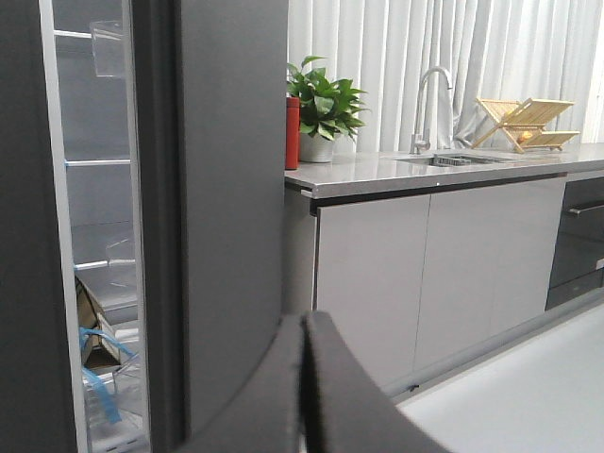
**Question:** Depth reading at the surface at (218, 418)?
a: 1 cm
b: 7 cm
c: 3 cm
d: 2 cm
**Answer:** b

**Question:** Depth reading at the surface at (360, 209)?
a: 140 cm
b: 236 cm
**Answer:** a

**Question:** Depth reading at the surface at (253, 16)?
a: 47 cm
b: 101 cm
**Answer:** b

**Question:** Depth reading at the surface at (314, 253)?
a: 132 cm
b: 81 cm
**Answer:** a

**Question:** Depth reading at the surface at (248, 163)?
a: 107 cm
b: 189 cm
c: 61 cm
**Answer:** a

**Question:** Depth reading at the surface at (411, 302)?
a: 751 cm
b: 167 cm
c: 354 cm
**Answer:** b

